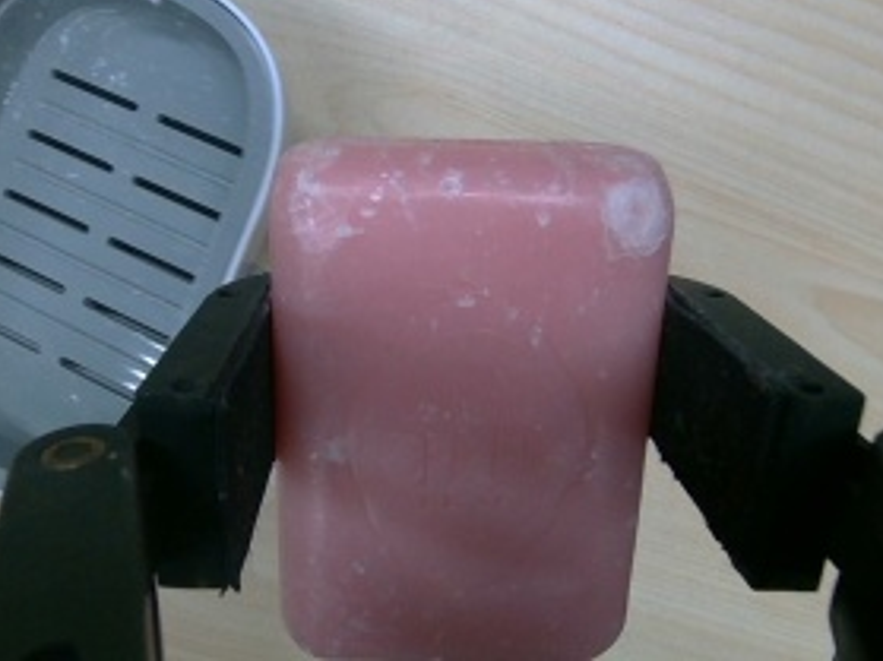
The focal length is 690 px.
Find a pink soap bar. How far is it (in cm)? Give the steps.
Pixel: (469, 254)
Edge pixels: (280, 397), (650, 403)
Apparent size = sqrt((650 - 280)^2 + (403 - 397)^2) = 370 px
Real size: about 4.6 cm
Depth = focal length * real size / apparent size = 690 * 4.6 / 370 = 8.6 cm
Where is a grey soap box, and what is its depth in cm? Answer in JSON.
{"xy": [39, 188], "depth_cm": 17.4}
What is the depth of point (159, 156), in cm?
16.7
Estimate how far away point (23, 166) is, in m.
0.175
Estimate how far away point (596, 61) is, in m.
0.210
